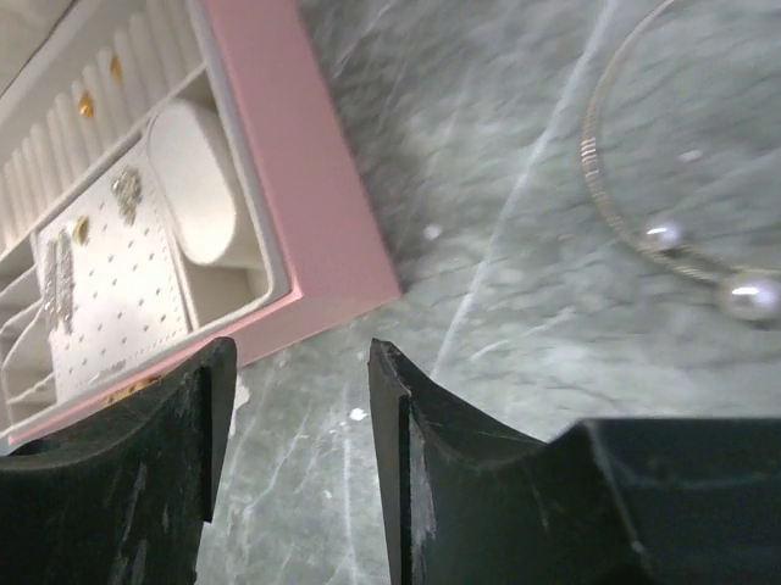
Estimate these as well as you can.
The tiny gold stud earring near (84,98): left or right of the hand?
left

0.3 m forward along the gripper axis — would that still leave it short of the tiny gold stud earring near (84,98)? Write 1 for yes and 0 for no.
0

